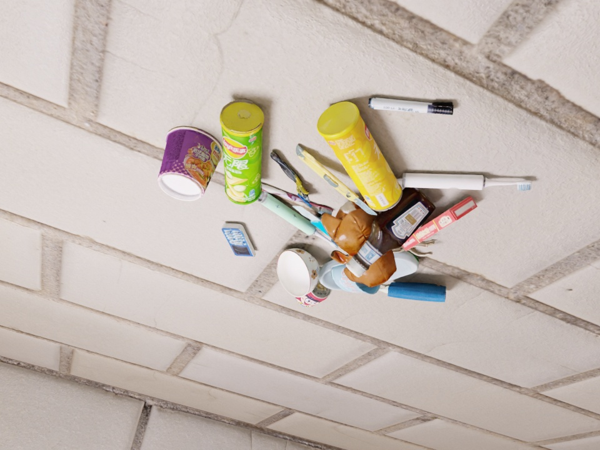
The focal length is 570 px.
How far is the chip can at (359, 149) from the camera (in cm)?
96.6
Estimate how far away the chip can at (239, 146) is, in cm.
101.3
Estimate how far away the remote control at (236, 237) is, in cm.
131.4
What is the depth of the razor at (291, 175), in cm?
108.1
